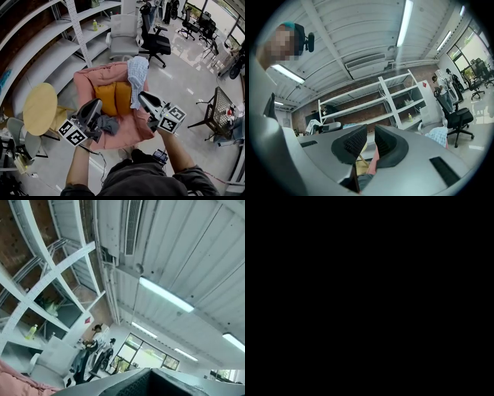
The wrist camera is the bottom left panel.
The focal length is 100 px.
Need the closer of the spot at (x=101, y=283) and the spot at (x=200, y=271) to the camera. Tell me briefly.
Answer:
Closer: the spot at (x=200, y=271)
Could you check if the spot at (x=144, y=235) is closer to the camera than 3 m?
Answer:
yes
Tell me which of the spot at (x=218, y=257) and the spot at (x=209, y=354) is more distant from the lens. Tell me briefly.
Answer:
The spot at (x=209, y=354) is further.
Distance, the spot at (x=236, y=352) to the spot at (x=200, y=271) (metres)? Tell me briefly.
Answer:
Somewhere around 3.28 m.
